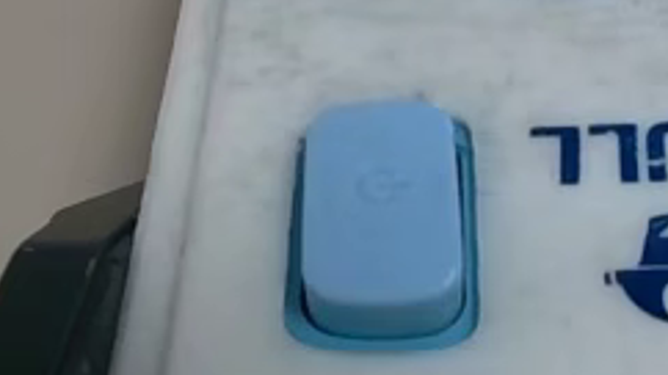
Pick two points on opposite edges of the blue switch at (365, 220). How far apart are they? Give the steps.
Actual size ≈ 1.1 cm
Opposite edges: (299, 220), (462, 220)
Apparent size = 462 - 299 = 163 px
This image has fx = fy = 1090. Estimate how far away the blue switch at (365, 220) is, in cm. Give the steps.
Distance = focal length × actual size / apparent size = 1090 × 1.1 / 163 = 7.4 cm
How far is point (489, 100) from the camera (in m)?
0.081
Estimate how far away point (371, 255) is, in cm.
7.0
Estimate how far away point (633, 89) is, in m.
0.081
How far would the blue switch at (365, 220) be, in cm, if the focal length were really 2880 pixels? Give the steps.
Distance = focal length × actual size / apparent size = 2880 × 1.1 / 163 = 19.4 cm
